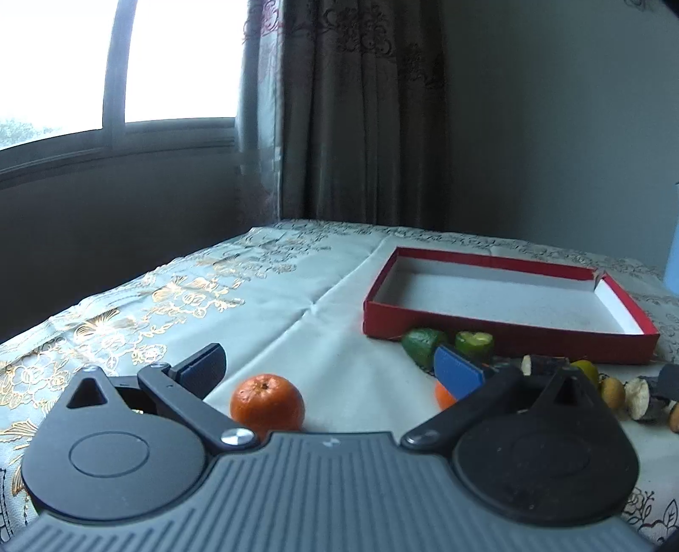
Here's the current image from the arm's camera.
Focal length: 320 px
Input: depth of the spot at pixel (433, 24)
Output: Roughly 41.6 in from the viewpoint.
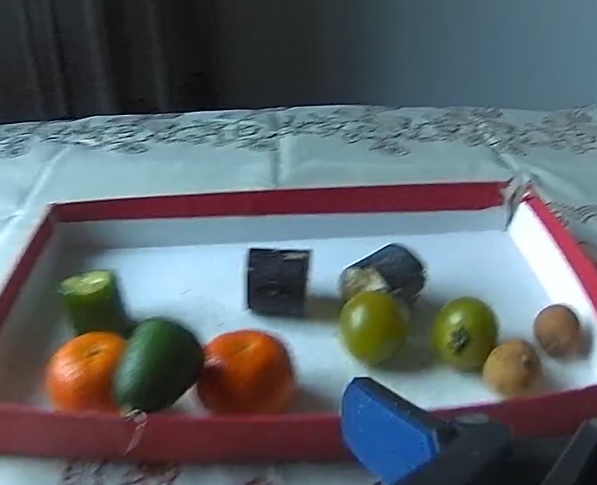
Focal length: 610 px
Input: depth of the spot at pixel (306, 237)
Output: Roughly 15.6 in from the viewpoint.
